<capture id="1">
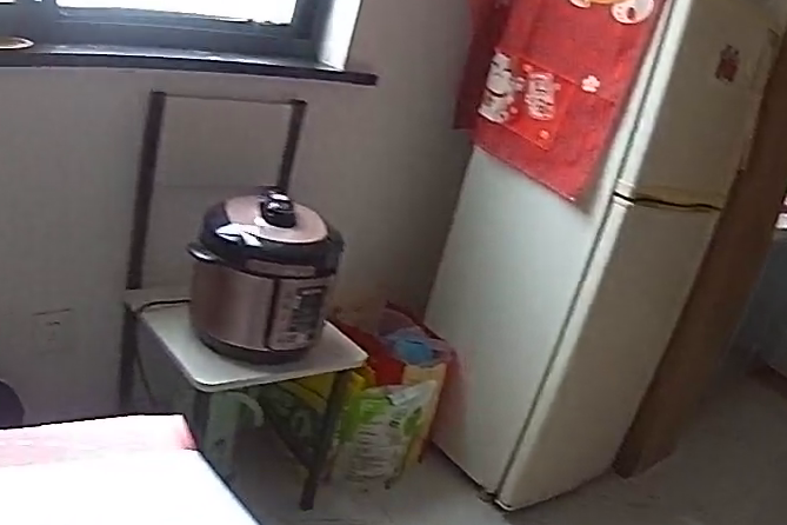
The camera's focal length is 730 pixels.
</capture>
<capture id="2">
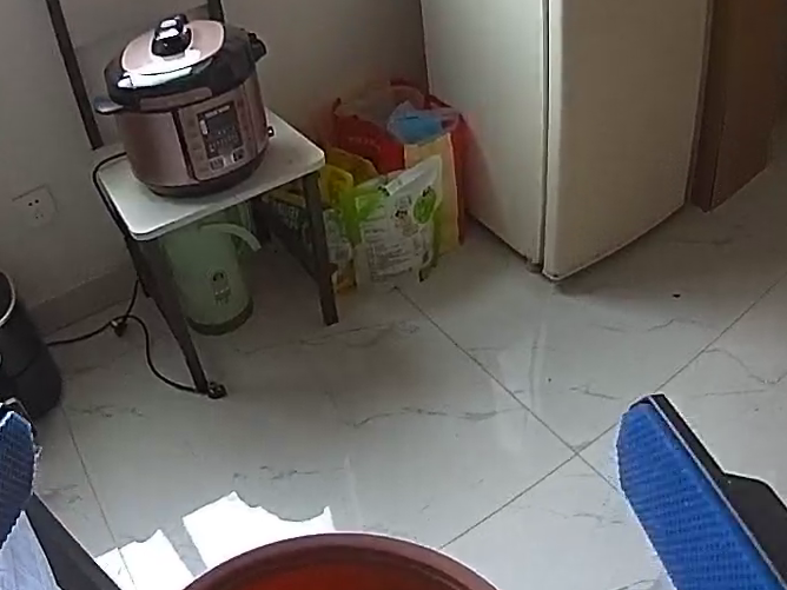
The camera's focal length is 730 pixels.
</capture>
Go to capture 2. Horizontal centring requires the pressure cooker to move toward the right.
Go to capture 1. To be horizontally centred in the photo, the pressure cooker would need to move right.
